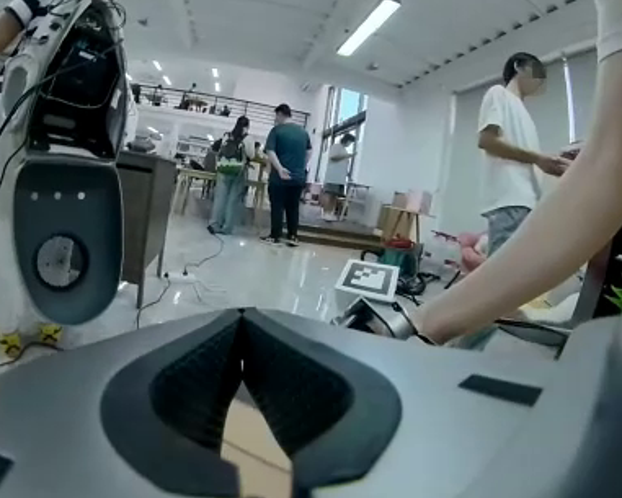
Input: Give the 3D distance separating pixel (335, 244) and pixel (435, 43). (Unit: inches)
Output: 121.9 inches
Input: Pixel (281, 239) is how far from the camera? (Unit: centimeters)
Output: 313.0 centimeters
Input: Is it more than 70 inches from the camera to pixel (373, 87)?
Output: yes
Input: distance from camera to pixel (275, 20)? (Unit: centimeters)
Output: 225.1 centimeters
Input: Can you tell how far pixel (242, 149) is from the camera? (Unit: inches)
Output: 99.8 inches
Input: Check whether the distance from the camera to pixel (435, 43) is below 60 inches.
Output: no
